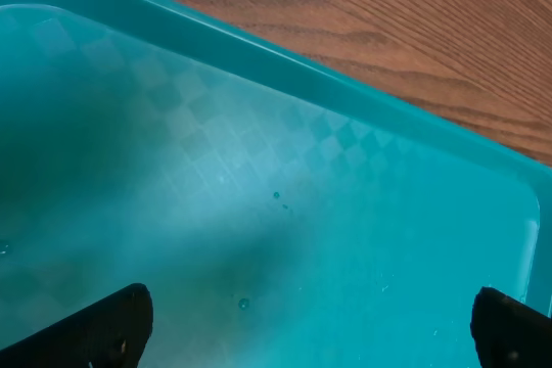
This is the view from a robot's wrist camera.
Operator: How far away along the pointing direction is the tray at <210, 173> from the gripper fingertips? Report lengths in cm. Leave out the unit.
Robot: 7.8
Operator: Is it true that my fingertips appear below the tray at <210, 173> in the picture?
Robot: yes
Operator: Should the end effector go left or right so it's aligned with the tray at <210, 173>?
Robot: left
